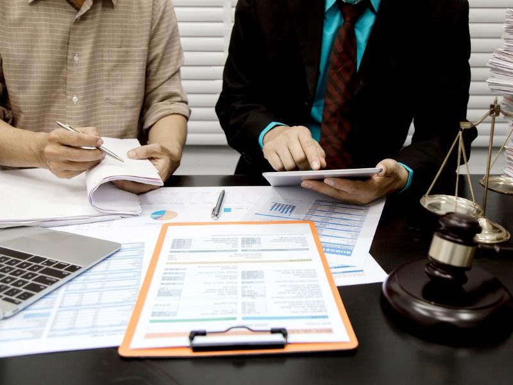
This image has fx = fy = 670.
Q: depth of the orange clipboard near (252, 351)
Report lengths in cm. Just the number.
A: 70.3
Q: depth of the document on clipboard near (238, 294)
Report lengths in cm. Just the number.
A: 77.3
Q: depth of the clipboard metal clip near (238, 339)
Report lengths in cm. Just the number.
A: 70.5
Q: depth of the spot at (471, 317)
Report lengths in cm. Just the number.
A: 71.4
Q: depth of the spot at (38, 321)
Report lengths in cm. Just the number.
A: 74.8
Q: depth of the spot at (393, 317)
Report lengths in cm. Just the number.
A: 75.3
